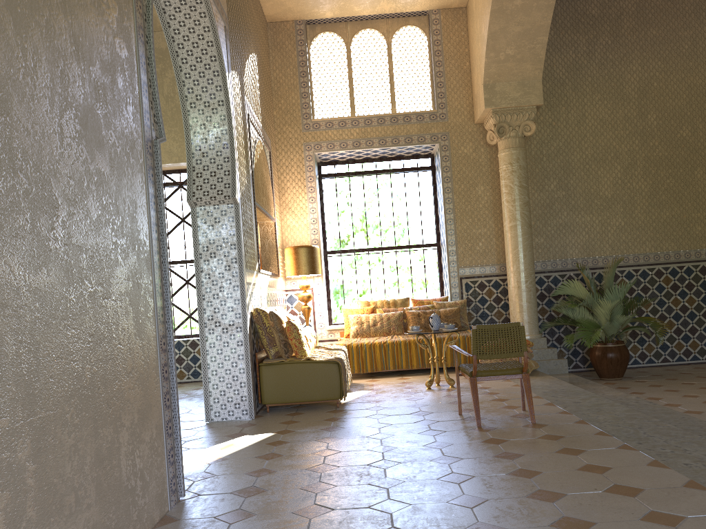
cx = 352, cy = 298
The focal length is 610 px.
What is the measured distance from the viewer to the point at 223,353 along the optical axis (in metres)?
8.73

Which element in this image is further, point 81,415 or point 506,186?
point 506,186

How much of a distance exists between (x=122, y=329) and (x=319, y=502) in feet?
6.75

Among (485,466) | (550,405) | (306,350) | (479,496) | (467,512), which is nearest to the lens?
(467,512)

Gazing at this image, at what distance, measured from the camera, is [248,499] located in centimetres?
511

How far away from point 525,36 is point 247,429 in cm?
922

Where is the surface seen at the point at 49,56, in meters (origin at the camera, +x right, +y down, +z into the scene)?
(-1.74, -1.39, 3.51)

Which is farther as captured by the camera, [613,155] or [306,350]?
[613,155]

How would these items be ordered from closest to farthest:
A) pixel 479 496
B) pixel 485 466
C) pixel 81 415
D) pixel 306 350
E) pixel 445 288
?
pixel 81 415, pixel 479 496, pixel 485 466, pixel 306 350, pixel 445 288

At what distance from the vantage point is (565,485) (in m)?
4.90

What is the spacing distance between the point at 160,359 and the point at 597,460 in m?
3.95

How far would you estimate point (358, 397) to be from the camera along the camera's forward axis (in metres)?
10.0

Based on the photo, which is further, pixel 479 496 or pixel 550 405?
pixel 550 405

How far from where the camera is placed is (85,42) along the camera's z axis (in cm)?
401

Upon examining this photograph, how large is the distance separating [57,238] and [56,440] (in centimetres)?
112

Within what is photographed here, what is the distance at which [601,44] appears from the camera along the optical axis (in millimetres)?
13643

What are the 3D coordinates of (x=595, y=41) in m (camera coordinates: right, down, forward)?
(5.42, -5.75, 13.65)

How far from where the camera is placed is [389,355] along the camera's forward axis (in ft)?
40.5

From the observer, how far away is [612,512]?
4.27 meters

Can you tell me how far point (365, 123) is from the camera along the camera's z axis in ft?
45.0

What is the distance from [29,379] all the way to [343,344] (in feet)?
31.2

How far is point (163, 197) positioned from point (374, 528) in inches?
127

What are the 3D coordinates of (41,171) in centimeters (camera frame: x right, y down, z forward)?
(-170, -69, 332)
